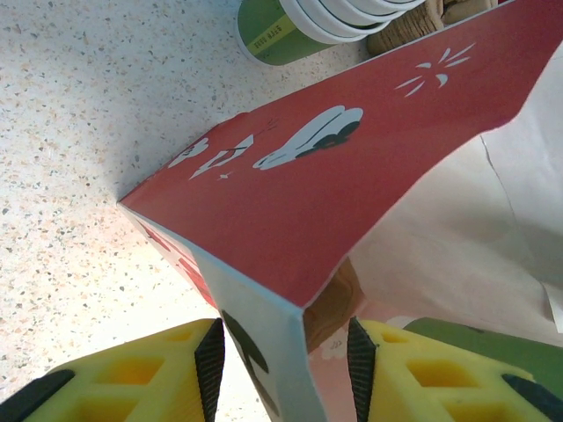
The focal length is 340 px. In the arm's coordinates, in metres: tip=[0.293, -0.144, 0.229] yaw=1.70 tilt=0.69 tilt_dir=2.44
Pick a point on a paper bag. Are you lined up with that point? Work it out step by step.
Paper bag: pixel (274, 202)
Going straight down, the gripper lands at: (149, 244)
Error right in the picture ~ -0.004 m
Error up in the picture ~ 0.036 m
Picture right, in the arm's axes = (cos(yaw), sin(yaw)) = (cos(1.70), sin(1.70)) = (-0.129, 0.992)
Picture up, in the arm's axes = (-sin(yaw), cos(yaw)) = (-0.992, -0.129)
Move = error right * picture right + error up * picture up = -0.004 * (-0.129, 0.992) + 0.036 * (-0.992, -0.129) = (-0.035, -0.009) m
New position = tip + move = (0.293, -0.144) + (-0.035, -0.009) = (0.258, -0.153) m
Distance to move = sqrt((-0.035)**2 + (-0.009)**2) = 0.036 m
Lined up (within 0.02 m)? 0.036 >= 0.02, so no
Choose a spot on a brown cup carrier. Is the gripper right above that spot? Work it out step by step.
Brown cup carrier: pixel (337, 302)
Going straight down, the gripper lands at: (149, 244)
Error right in the picture ~ 0.160 m
Error up in the picture ~ -0.061 m
Picture right, in the arm's axes = (cos(yaw), sin(yaw)) = (cos(1.70), sin(1.70)) = (-0.129, 0.992)
Picture up, in the arm's axes = (-sin(yaw), cos(yaw)) = (-0.992, -0.129)
Move = error right * picture right + error up * picture up = 0.160 * (-0.129, 0.992) + (-0.061) * (-0.992, -0.129) = (0.040, 0.167) m
New position = tip + move = (0.293, -0.144) + (0.040, 0.167) = (0.333, 0.023) m
Distance to move = sqrt(0.040**2 + 0.167**2) = 0.172 m
Lined up (within 0.02 m)? 0.172 >= 0.02, so no
